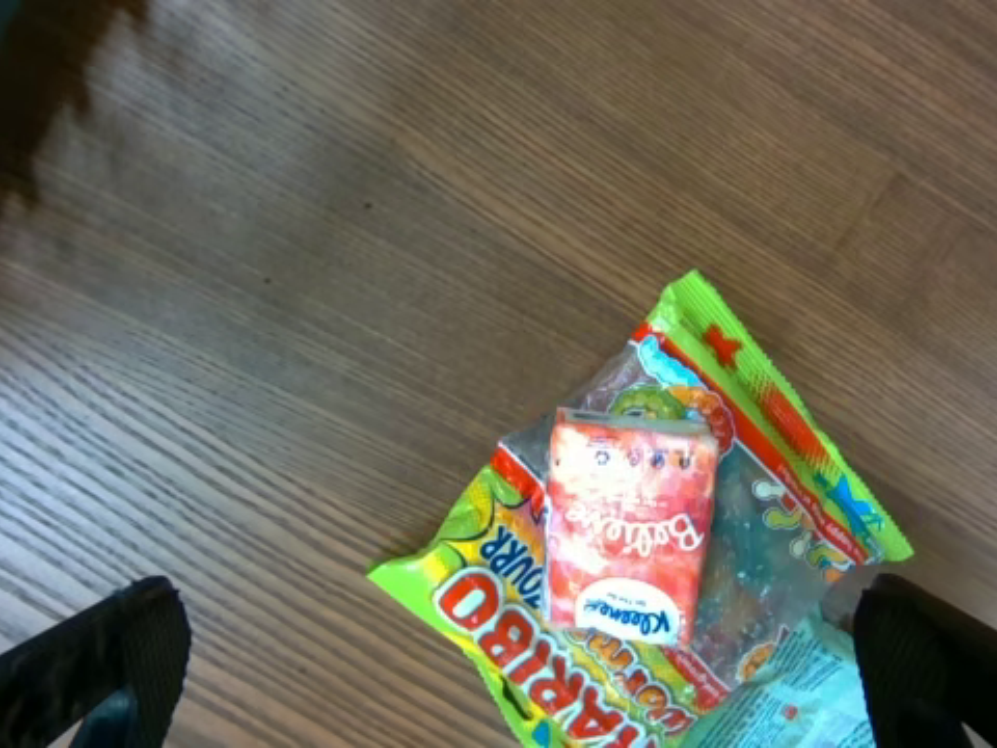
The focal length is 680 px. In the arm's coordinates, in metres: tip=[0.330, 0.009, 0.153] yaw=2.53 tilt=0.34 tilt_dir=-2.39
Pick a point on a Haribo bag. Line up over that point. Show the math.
Haribo bag: pixel (590, 688)
Going straight down, the gripper lands at: (492, 408)
Gap right in the image ≈ 0.035 m
Gap up in the image ≈ -0.101 m
Image right, in the arm's axes = (cos(yaw), sin(yaw)) = (cos(2.53), sin(2.53)) = (-0.819, 0.574)
Image up, in the arm's axes = (-sin(yaw), cos(yaw)) = (-0.574, -0.819)
Move = gap right · image right + gap up · image up = 0.035 · (-0.819, 0.574) + (-0.101) · (-0.574, -0.819) = (0.029, 0.103) m
New position = tip + move = (0.330, 0.009) + (0.029, 0.103) = (0.359, 0.112) m
Distance to move = √(0.029² + 0.103²) = 0.107 m
Already lined up (within 0.02 m)? 0.107 ≥ 0.02, so no
